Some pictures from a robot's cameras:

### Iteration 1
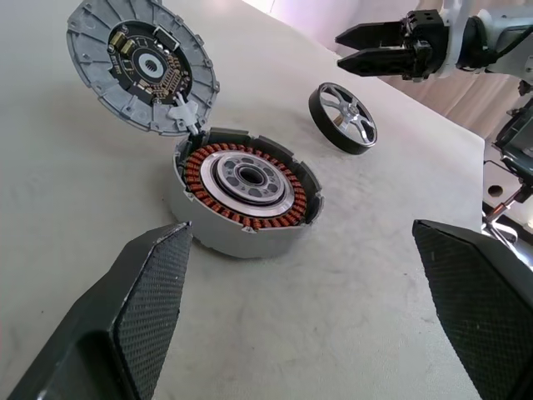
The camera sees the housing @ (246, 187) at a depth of 190 mm.
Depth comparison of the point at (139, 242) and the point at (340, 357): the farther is the point at (340, 357).

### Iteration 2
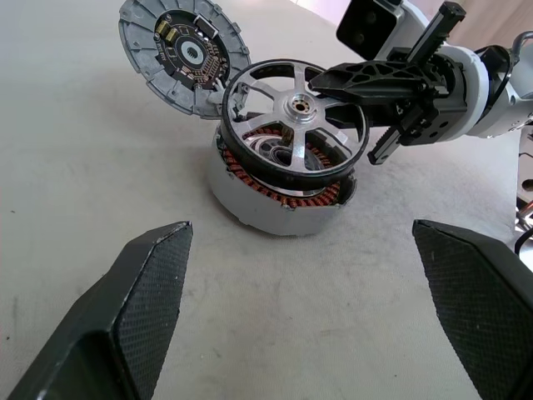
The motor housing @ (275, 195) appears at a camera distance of 171 mm.
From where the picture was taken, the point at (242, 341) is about 140 mm away.
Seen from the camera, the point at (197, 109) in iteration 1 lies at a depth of 199 mm.
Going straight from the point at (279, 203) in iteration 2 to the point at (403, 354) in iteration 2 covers 97 mm.
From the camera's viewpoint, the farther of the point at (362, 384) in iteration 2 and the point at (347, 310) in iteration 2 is the point at (347, 310) in iteration 2.
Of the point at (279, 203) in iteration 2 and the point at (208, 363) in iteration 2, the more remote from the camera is the point at (279, 203) in iteration 2.
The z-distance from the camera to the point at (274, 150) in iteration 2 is 173 mm.
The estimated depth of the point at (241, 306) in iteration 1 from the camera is 153 mm.
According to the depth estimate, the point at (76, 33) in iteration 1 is 160 mm from the camera.
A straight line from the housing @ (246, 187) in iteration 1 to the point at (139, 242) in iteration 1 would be 115 mm long.
